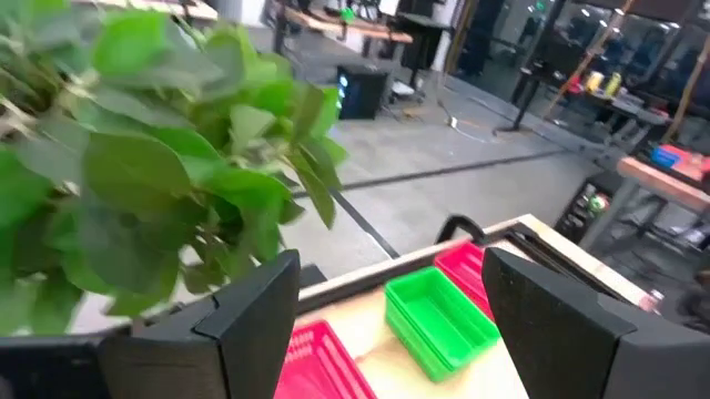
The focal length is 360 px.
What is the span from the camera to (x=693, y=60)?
3.490 meters

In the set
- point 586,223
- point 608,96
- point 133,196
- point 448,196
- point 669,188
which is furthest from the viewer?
point 608,96

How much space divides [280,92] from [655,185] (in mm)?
2080

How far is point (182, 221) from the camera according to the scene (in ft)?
0.493

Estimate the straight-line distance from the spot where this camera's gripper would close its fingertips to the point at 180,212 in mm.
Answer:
93

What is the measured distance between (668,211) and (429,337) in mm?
3165

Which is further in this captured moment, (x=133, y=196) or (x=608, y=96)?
(x=608, y=96)

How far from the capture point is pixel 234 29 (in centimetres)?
19.0

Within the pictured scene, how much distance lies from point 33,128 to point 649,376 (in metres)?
0.170

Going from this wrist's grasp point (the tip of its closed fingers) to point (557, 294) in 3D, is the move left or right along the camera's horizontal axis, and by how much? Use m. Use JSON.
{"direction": "right", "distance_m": 0.031}

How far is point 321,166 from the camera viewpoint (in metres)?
0.201

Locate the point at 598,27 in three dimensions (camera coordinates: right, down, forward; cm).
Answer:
(270.7, -199.1, 401.2)

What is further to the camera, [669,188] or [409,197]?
[409,197]

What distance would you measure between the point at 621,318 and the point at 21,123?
0.565ft

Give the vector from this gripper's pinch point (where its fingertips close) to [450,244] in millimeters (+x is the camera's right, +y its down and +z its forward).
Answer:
(188, 70, 665)

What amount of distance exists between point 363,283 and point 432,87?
5268 mm

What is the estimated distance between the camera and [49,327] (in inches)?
6.19

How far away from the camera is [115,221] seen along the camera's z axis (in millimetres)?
132

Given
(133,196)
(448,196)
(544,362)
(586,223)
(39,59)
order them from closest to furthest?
1. (544,362)
2. (133,196)
3. (39,59)
4. (586,223)
5. (448,196)

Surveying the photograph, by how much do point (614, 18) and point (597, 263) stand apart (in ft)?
14.329

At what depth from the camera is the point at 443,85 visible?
575.1 cm

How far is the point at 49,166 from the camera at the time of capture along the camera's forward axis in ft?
0.352

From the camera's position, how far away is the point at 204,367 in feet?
0.178

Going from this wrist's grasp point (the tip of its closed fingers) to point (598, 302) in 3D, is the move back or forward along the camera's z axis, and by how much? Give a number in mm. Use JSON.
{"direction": "back", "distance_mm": 40}

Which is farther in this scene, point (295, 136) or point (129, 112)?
point (295, 136)

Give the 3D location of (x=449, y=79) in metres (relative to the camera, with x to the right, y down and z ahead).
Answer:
(1.465, -1.998, 5.768)

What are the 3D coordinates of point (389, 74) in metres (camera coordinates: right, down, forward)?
(0.327, -1.351, 3.771)
